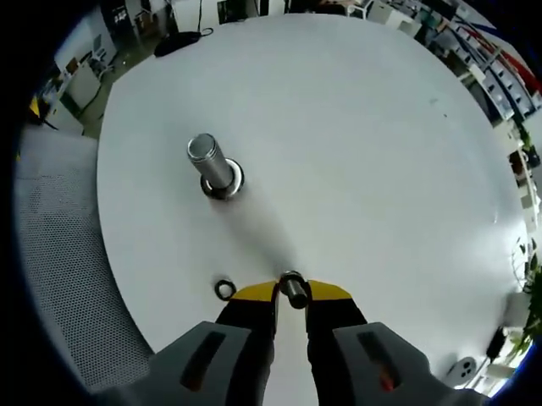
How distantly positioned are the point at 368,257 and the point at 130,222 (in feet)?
0.79

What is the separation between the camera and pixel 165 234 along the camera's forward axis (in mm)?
137

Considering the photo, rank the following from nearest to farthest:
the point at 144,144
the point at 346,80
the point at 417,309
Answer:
the point at 417,309 → the point at 144,144 → the point at 346,80

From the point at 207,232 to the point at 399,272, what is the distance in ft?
0.61

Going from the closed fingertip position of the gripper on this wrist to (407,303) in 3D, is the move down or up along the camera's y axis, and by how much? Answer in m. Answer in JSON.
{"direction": "down", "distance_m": 0.052}

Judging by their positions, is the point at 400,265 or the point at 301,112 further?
the point at 301,112

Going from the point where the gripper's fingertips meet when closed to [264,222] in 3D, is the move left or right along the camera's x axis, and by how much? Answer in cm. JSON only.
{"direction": "left", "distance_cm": 2.7}

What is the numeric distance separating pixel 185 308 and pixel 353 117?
0.27 m

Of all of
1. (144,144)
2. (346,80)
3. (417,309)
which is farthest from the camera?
(346,80)

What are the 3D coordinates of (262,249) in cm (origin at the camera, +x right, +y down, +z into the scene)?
(-1.8, 3.7, 14.1)

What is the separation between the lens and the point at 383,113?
0.635 ft

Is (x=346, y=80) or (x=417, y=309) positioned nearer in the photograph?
(x=417, y=309)

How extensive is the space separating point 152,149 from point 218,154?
5.23 inches

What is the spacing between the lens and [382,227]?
0.504 feet

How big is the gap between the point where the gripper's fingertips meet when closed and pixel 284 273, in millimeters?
15

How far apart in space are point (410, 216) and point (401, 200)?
21 mm

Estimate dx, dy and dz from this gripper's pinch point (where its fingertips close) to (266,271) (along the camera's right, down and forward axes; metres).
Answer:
(-0.026, 0.000, 0.009)

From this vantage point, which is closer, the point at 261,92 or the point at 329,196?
the point at 329,196

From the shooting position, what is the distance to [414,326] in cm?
12.7

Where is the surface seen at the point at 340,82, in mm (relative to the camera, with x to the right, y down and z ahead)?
(80, -171, 202)

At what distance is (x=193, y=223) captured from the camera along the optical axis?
5.59 inches

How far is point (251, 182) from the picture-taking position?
155 mm

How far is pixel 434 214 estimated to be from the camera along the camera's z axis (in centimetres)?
16.3

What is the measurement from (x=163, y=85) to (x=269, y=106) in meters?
0.19

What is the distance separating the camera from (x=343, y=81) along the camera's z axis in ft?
0.67

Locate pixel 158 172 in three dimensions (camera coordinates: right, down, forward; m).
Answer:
(-0.130, -0.031, 0.151)

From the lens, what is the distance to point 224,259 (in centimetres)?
13.7
